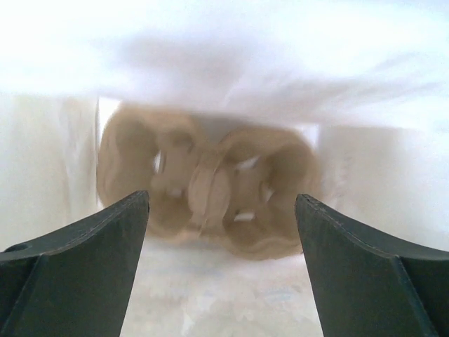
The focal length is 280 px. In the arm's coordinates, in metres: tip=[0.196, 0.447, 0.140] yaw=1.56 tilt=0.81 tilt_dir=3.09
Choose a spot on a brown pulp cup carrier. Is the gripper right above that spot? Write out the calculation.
Brown pulp cup carrier: pixel (242, 171)
Spot straight below the gripper: (217, 178)
Error right in the picture ≈ 0.024 m
Error up in the picture ≈ 0.007 m
Picture right, in the arm's axes = (cos(yaw), sin(yaw)) = (cos(1.56), sin(1.56)) = (0.011, 1.000)
Picture up, in the arm's axes = (-sin(yaw), cos(yaw)) = (-1.000, 0.011)
Move = error right × picture right + error up × picture up = 0.024 × (0.011, 1.000) + 0.007 × (-1.000, 0.011) = (-0.007, 0.024) m
Target = tip + move = (0.196, 0.447) + (-0.007, 0.024) = (0.189, 0.471) m
Length of the move = √((-0.007)² + 0.024²) = 0.025 m
Lined up (within 0.02 m)? 0.025 ≥ 0.02, so no
